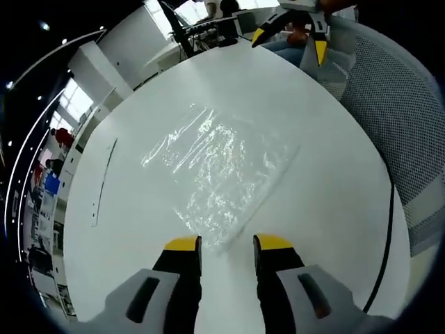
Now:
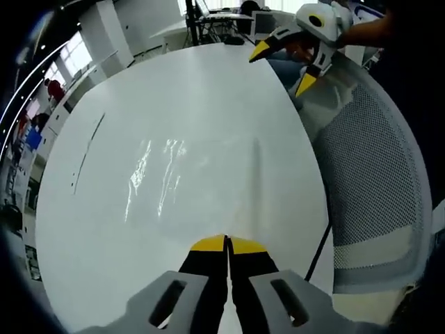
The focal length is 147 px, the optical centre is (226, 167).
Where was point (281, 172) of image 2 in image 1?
[326, 140]
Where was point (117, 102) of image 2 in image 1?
[125, 127]
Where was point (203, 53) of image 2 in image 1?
[199, 60]
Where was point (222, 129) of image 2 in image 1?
[247, 115]
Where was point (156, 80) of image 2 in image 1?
[161, 95]
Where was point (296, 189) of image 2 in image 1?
[346, 154]
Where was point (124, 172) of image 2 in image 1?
[146, 189]
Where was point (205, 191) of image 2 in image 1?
[249, 183]
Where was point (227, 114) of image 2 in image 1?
[246, 100]
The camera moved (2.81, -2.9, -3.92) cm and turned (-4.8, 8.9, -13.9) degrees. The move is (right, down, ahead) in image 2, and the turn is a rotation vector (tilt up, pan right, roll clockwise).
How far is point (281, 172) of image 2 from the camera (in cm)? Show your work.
Match in image 1: (326, 140)
Lens distortion: too large to triangulate
Depth by eye: about 22.1 cm
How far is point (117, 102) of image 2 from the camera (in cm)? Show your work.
Match in image 1: (125, 127)
Lens distortion: too large to triangulate
Depth by eye: about 38.2 cm
